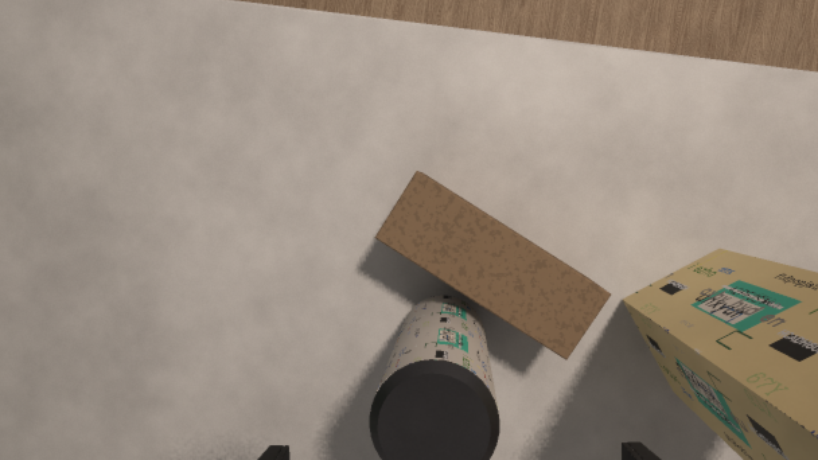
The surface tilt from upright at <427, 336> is 0°.
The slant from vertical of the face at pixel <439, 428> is 90°.
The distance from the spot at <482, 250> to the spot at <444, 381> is 9 cm.
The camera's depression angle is 83°.
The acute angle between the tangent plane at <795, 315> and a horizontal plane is 90°.
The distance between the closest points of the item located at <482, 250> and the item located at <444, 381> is 1 cm.
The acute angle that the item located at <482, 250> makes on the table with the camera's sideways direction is 32°.
